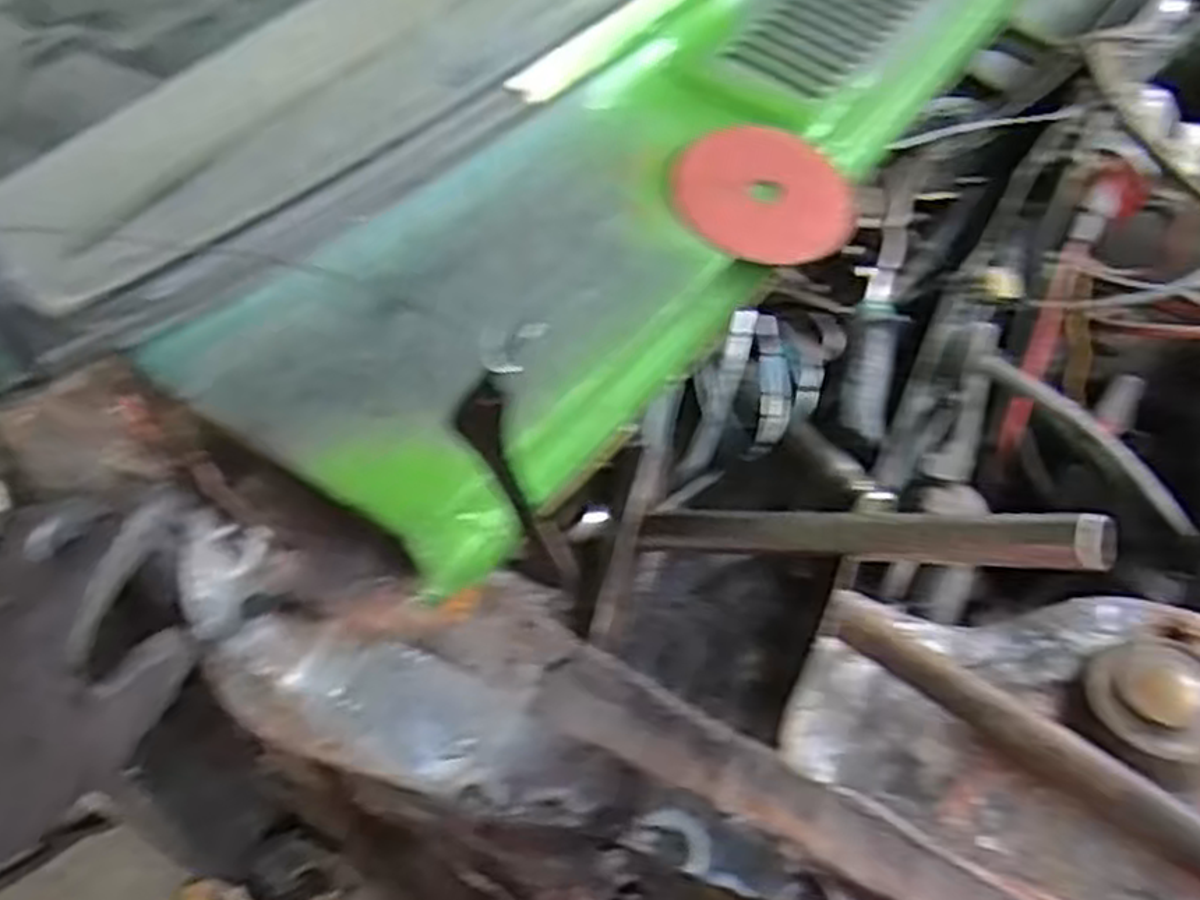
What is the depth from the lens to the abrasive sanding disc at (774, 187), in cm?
59.2
